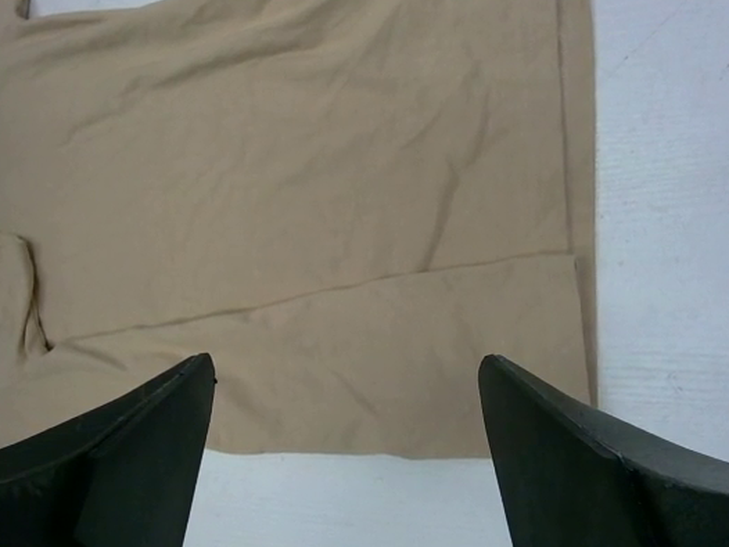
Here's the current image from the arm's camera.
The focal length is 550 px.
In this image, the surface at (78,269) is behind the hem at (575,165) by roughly eleven centimetres.
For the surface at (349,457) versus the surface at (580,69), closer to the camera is the surface at (580,69).
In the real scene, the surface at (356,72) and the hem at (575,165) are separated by fourteen centimetres, point to point.
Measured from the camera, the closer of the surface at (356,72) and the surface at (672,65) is the surface at (672,65).
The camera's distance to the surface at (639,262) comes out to thirty centimetres.
